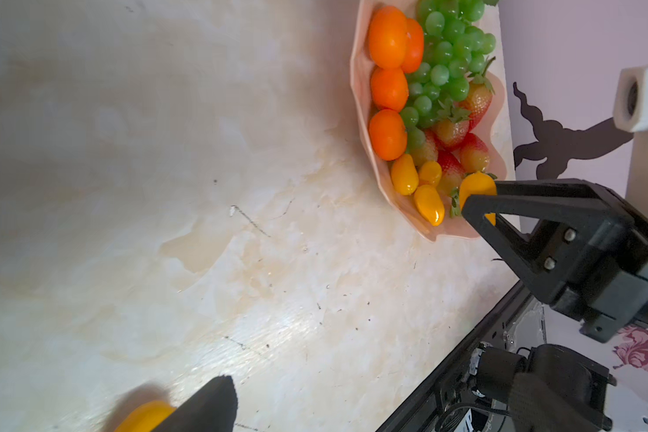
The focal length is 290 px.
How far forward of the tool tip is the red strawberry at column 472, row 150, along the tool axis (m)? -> 0.264 m
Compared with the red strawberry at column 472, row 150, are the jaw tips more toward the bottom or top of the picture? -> bottom
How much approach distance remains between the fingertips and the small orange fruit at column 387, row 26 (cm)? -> 21.2 cm
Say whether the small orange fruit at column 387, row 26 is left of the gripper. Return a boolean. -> false
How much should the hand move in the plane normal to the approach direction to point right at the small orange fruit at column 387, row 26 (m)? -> right 0.015 m, up 0.117 m
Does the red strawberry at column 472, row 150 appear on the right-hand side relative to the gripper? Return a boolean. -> true
